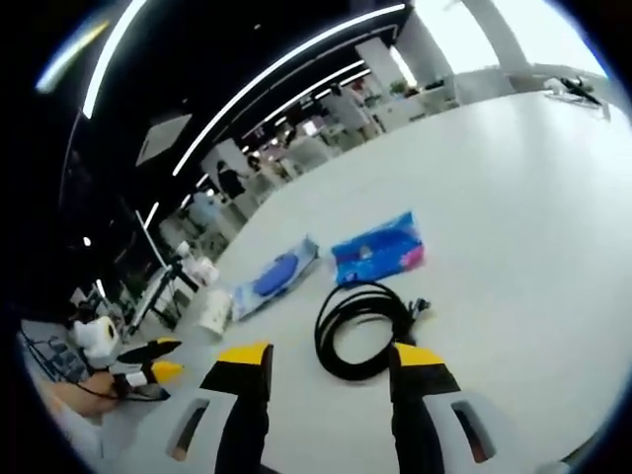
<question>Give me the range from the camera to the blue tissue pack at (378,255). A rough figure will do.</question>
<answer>28 centimeters or so.</answer>
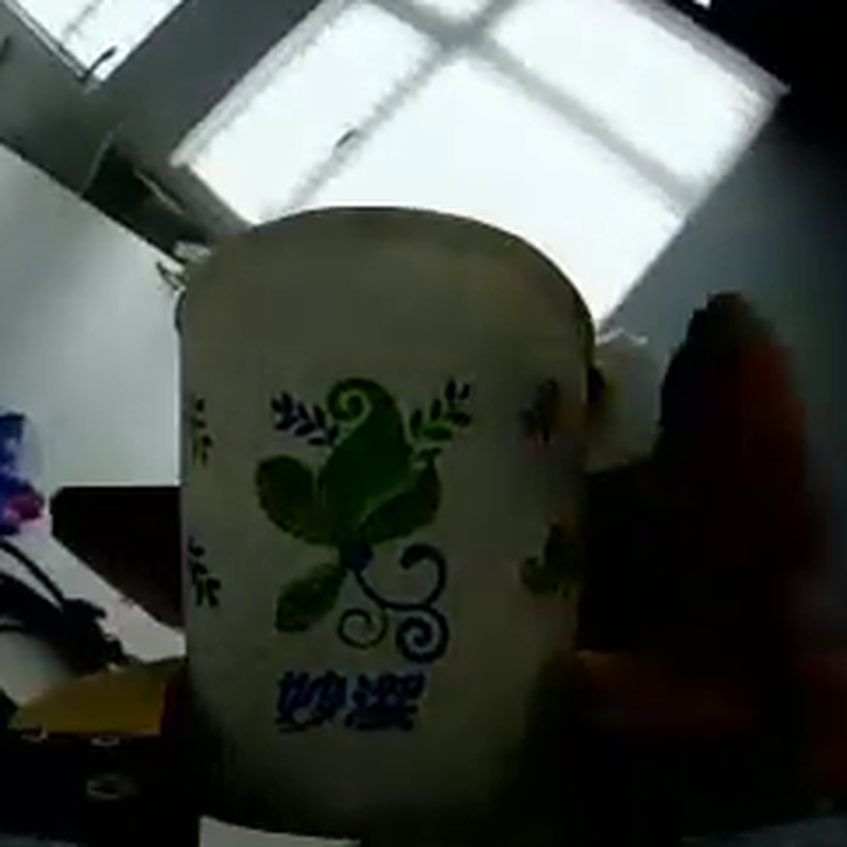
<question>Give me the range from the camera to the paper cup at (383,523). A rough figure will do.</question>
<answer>9 centimeters or so.</answer>
